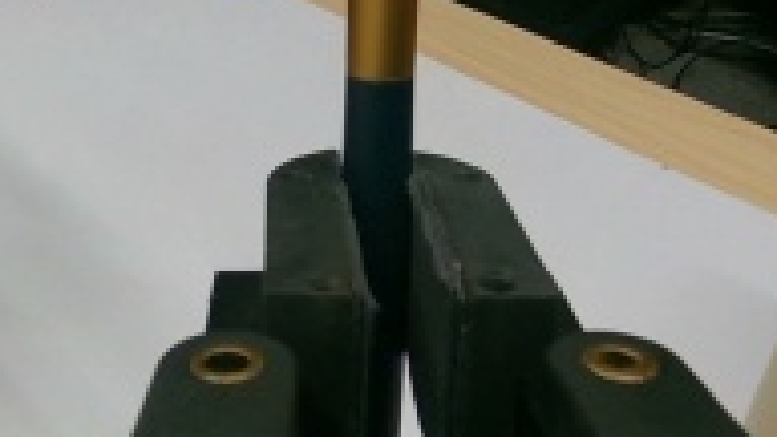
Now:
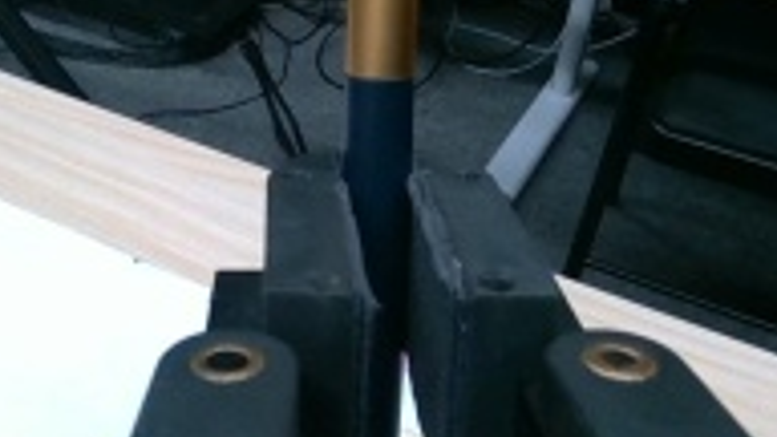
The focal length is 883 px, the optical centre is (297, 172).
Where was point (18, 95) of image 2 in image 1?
[514, 39]
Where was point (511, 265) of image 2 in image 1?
on the gripper
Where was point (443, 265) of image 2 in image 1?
on the gripper
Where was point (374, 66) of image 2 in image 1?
moved
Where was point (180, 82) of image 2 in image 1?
hidden
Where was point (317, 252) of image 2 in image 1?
on the gripper
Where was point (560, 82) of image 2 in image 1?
out of view
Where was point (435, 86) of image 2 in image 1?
out of view
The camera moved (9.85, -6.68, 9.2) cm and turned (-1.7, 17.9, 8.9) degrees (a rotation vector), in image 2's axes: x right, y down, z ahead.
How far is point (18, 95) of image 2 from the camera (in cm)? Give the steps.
Same point in image 1: (514, 39)
Lens distortion: small
Without the rotation = (514, 39) rotated by (1.7, -17.9, -8.9) degrees = (211, 5)
Disparity in x = 211 - 18 = 193 px
Pixels from centre = 211 - 297 = -86 px
Depth = (focal length * move right - pixels from centre * move ahead) / disparity = (883 * 9.85 - (-86) * 9.2) / 193 = (8697.55 - (-791.2)) / 193 = 9488.75 / 193 = 49.2 cm
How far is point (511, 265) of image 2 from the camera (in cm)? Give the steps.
Same point in image 1: it moves with the camera, so can't triangulate
Depth by eye ≈ 7.9 cm
